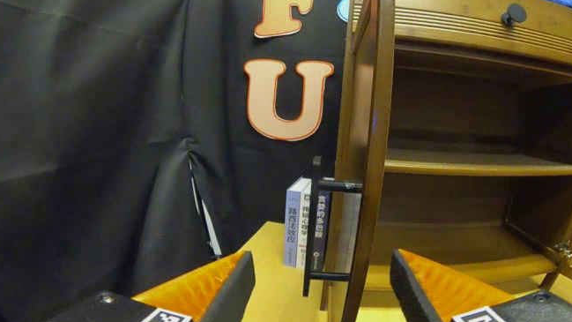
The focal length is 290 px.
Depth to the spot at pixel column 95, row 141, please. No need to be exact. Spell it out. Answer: six hundred twelve millimetres
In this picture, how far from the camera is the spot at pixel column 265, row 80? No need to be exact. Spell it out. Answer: nine hundred eighty-five millimetres
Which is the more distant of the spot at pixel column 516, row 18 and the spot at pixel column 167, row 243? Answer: the spot at pixel column 167, row 243
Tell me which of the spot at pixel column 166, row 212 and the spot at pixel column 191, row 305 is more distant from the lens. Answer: the spot at pixel column 166, row 212
